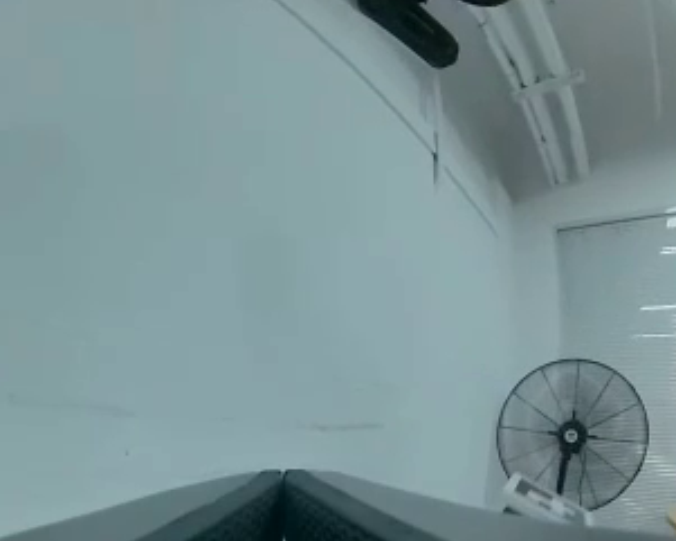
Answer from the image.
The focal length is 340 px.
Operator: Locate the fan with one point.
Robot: (x=571, y=436)
